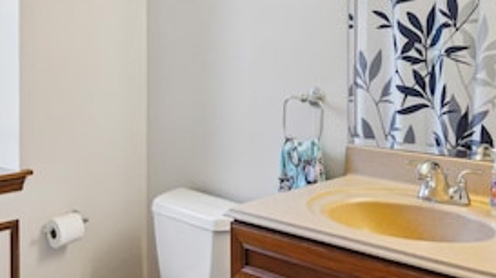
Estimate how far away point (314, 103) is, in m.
2.02
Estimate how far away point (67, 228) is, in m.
2.27
